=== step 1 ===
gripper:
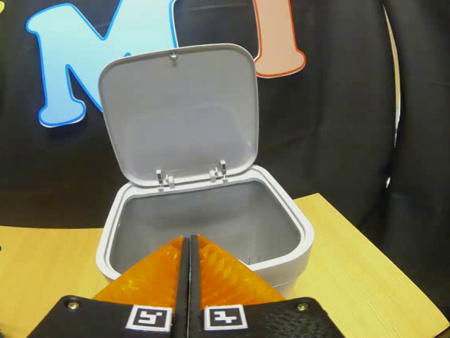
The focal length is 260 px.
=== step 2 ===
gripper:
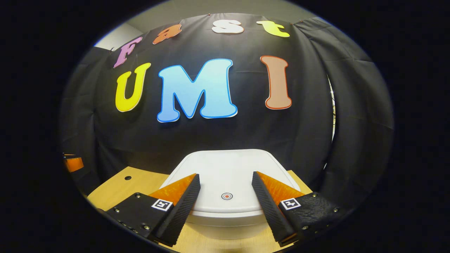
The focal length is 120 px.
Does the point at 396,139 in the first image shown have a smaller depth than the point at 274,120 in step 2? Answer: no
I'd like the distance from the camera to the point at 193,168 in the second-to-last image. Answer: 13.6 inches
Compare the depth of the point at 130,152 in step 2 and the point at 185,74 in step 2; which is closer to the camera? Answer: the point at 185,74 in step 2
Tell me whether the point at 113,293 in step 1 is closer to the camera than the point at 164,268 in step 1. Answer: yes
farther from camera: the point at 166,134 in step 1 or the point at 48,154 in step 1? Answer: the point at 48,154 in step 1
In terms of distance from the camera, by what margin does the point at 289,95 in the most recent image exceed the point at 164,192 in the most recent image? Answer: 15.0 inches
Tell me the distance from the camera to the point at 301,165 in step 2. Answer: 20.6 inches
